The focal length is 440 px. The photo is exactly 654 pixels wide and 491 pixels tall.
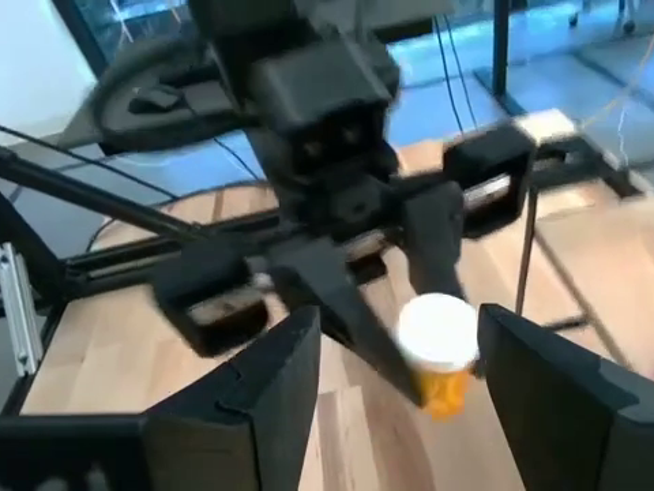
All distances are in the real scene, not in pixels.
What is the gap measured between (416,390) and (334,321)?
0.042m

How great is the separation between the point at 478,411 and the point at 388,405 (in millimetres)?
80

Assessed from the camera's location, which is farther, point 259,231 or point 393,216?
point 259,231

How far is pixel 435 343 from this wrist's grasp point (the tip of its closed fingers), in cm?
4.5

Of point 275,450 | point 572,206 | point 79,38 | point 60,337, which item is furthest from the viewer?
point 79,38

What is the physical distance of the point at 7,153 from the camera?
0.483 m

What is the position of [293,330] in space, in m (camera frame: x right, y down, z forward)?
(-0.006, 0.017, 0.090)

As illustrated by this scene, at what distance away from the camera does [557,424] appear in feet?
0.222

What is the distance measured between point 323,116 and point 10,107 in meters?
3.883

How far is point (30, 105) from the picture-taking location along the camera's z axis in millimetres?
3271

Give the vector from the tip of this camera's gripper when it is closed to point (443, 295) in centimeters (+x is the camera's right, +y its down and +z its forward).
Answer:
(2.3, 0.0, 5.3)

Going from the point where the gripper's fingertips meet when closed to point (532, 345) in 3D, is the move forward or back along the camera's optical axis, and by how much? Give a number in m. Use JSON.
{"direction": "back", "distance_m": 0.031}

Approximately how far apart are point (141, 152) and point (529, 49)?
9.354 ft

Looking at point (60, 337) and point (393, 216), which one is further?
point (60, 337)

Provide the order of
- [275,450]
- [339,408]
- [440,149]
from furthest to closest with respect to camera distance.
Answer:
[440,149], [339,408], [275,450]

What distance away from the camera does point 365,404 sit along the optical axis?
406 mm

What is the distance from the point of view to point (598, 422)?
5.7 cm

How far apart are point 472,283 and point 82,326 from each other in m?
0.476

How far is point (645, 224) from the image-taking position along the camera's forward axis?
0.293 metres

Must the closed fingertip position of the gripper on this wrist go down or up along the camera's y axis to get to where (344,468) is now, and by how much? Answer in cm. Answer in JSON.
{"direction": "down", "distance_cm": 16.8}

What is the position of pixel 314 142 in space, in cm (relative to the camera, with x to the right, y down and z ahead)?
(-0.5, -4.3, 18.5)

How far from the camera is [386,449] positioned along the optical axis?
371mm

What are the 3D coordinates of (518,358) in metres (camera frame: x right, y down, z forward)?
(0.036, 0.021, 0.080)

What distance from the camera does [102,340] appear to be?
54.5 centimetres

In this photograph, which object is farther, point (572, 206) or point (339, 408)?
point (572, 206)

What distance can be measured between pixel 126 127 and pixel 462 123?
74.77 inches

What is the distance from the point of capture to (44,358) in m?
0.546
